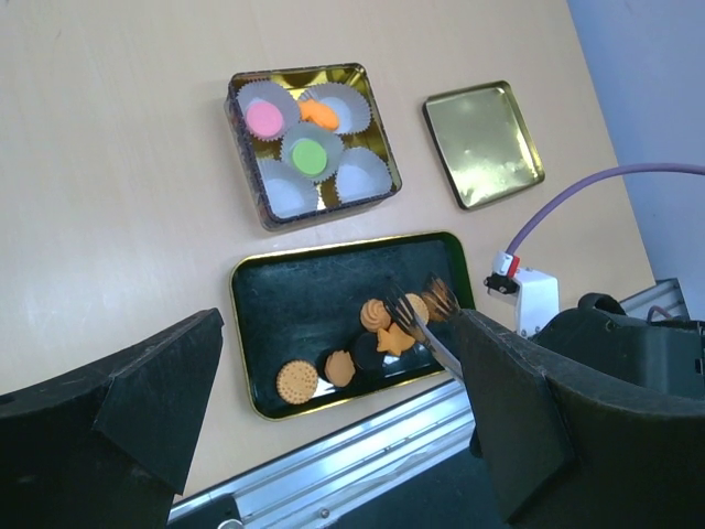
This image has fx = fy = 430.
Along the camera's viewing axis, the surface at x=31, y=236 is 16.4 inches out.
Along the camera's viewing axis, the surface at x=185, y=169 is 18.9 inches out.
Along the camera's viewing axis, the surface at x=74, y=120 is 17.5 inches out.
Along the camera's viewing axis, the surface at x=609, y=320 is 9.5 inches out.
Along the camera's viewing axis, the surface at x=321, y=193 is 20.3 inches out.
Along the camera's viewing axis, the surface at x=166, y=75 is 19.2 inches out.
